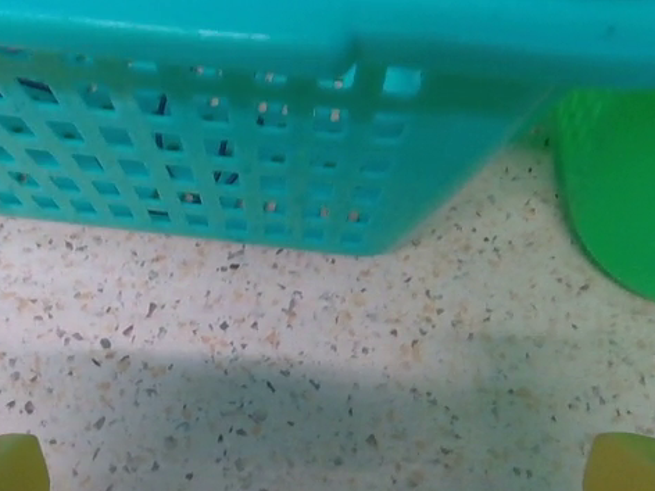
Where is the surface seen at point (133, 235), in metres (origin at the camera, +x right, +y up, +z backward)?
(-0.061, 0.003, -0.168)

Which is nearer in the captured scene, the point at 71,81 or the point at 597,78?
the point at 597,78

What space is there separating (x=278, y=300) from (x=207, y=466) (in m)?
0.051

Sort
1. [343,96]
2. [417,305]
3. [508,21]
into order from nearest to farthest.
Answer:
[508,21]
[343,96]
[417,305]

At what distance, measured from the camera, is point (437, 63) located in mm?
66

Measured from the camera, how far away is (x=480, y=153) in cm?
10.3

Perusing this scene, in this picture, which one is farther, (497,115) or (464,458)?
(464,458)

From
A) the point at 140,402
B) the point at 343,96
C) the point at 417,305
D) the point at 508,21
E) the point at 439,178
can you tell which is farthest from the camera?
the point at 417,305

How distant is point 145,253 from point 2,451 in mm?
90

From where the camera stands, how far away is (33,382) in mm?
139

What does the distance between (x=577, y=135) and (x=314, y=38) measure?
13.9cm

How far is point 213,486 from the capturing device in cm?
13.0

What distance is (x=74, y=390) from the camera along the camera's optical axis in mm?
139

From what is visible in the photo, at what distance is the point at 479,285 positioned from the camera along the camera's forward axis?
0.563 ft

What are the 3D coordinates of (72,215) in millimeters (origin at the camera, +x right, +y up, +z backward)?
(-73, 9, -154)

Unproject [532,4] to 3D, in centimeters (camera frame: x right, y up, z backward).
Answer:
(2.5, 2.9, -6.7)

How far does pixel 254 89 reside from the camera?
0.287ft

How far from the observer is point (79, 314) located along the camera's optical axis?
151 mm

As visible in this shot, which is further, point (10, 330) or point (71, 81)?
point (10, 330)

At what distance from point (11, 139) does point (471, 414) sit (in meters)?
0.131

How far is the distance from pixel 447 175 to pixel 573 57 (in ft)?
0.159

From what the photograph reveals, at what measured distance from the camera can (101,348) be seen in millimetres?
146

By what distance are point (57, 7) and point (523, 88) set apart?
64 mm
